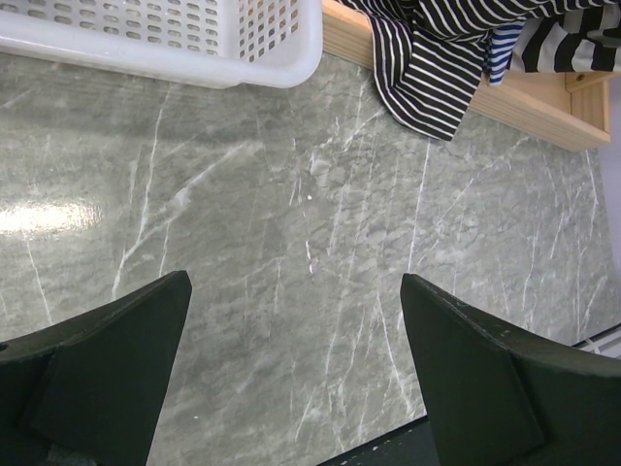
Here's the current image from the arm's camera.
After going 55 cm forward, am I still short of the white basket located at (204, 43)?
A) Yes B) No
B) No
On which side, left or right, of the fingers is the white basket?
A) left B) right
A) left
